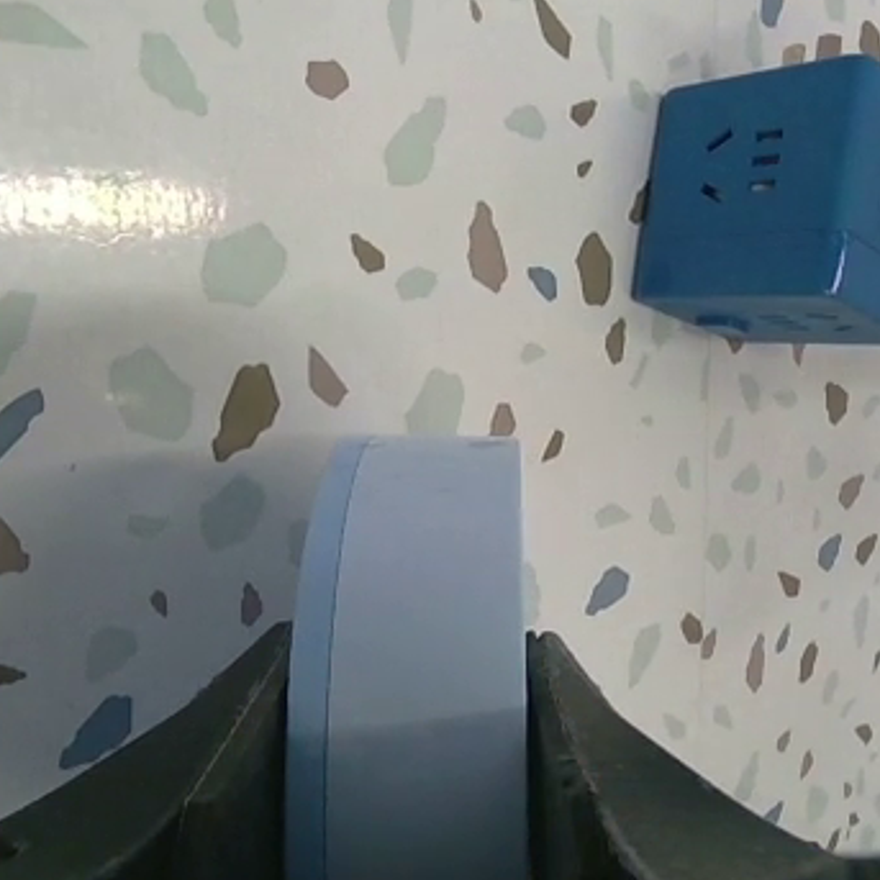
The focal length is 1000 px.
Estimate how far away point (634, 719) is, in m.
0.300
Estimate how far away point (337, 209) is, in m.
0.204
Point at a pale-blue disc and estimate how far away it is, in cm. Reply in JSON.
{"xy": [406, 732], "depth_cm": 10.9}
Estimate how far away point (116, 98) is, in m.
0.170
